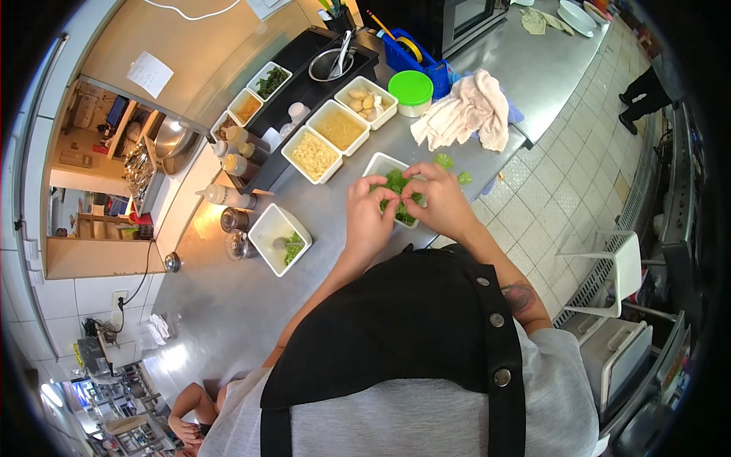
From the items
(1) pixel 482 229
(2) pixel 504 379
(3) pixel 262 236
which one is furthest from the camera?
(3) pixel 262 236

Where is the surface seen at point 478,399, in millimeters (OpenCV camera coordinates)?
(90, 120, 125)

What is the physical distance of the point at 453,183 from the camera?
31.1 cm

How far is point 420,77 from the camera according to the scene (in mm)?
419

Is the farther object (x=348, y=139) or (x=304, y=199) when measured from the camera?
(x=304, y=199)

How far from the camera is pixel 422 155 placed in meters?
0.502

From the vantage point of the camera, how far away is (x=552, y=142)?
107.5 centimetres

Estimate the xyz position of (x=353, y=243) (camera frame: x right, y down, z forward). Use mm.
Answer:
(-5, 8, 339)

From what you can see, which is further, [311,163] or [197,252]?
[197,252]

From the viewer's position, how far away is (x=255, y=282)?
2.064ft

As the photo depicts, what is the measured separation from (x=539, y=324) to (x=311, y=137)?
0.602m

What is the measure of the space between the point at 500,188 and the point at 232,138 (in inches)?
54.03

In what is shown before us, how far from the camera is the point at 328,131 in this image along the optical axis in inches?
20.39

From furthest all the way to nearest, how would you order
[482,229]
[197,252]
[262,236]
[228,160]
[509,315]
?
[197,252] → [262,236] → [228,160] → [482,229] → [509,315]

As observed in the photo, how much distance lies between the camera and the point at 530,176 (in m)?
1.145

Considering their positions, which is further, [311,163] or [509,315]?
[311,163]

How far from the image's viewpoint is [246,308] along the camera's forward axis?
63.7cm

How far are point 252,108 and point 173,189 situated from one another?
544mm

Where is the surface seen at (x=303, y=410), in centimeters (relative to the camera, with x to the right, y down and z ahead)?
(-4.3, 13.9, 14.8)

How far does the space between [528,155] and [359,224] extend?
1487 mm

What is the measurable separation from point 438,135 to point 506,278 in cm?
34.4

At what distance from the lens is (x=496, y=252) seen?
11.94 inches

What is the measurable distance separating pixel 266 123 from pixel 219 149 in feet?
0.690
